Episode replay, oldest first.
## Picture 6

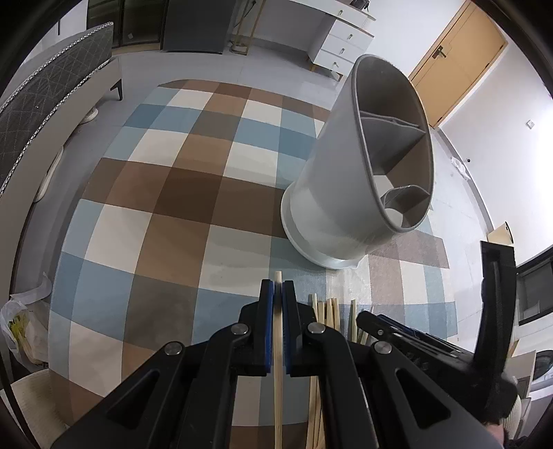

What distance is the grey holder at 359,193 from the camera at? 12.1 cm.
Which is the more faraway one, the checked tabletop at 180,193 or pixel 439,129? Pixel 439,129.
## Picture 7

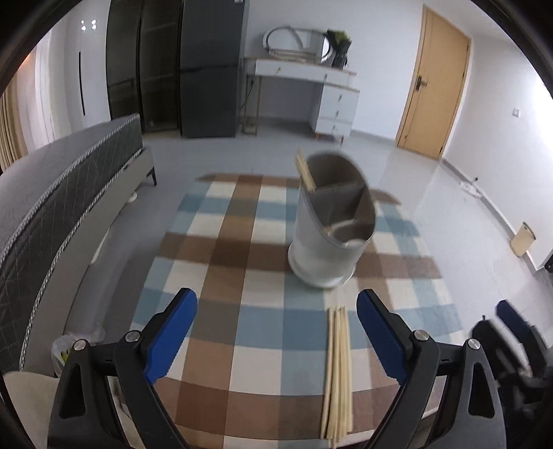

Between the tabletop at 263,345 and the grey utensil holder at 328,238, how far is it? 16.2 cm.
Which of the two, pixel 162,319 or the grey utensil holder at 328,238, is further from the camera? The grey utensil holder at 328,238.
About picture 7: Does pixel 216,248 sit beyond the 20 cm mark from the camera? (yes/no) Yes.
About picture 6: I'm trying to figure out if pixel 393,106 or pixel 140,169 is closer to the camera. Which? Pixel 393,106.
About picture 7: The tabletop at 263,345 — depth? 25.5 cm.
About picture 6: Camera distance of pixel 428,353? 8.8 cm.
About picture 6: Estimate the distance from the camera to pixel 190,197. 20.9 cm.
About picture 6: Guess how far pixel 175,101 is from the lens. 26.6 cm.
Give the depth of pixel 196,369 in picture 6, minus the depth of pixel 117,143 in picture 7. -60.1 cm.
